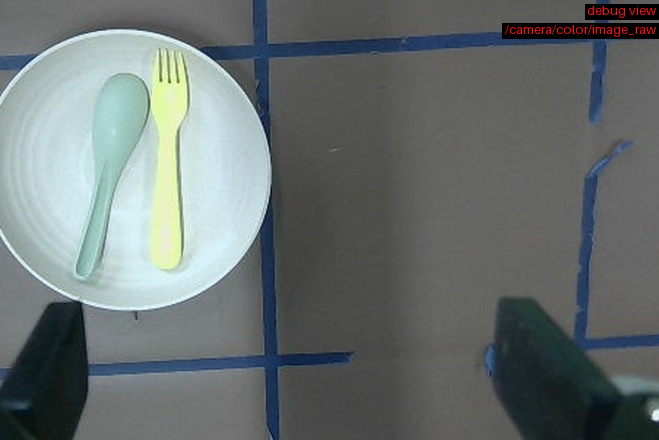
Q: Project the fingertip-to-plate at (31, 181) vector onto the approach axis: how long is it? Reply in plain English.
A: Approx. 325 mm.
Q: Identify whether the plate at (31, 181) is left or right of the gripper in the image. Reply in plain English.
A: Hmm, left.
